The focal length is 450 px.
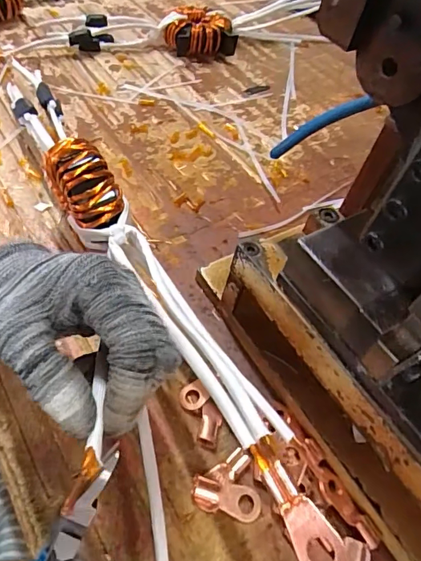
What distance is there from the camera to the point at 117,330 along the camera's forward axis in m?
0.199

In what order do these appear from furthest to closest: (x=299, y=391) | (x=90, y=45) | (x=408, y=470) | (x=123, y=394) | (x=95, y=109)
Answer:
(x=90, y=45) → (x=95, y=109) → (x=299, y=391) → (x=408, y=470) → (x=123, y=394)

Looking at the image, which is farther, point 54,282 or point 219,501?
point 219,501

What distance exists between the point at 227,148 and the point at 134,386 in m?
0.355

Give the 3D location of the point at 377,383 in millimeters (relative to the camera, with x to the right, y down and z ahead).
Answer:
(84, 51, 255)

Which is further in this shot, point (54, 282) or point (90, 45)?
point (90, 45)

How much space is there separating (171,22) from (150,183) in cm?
27.1

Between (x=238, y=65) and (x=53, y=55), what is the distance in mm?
252

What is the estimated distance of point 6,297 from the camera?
0.211 m

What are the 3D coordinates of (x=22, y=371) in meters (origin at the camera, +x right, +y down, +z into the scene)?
(-0.084, 0.040, 0.196)

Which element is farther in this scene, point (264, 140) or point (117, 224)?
point (264, 140)

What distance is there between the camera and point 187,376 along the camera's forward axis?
1.114 feet

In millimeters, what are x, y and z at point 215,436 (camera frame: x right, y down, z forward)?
(1, 101, 313)

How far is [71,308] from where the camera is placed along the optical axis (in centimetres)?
21.1

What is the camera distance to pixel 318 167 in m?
0.494

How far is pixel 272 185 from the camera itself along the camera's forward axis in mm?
470

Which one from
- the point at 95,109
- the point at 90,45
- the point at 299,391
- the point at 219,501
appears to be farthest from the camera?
the point at 90,45

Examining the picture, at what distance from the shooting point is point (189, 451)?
1.028ft

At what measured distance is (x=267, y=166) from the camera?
0.484m

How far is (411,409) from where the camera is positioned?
25.0 centimetres

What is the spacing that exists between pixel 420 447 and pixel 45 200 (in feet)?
1.124

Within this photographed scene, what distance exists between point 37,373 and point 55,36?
0.531 metres

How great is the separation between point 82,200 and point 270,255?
137 millimetres
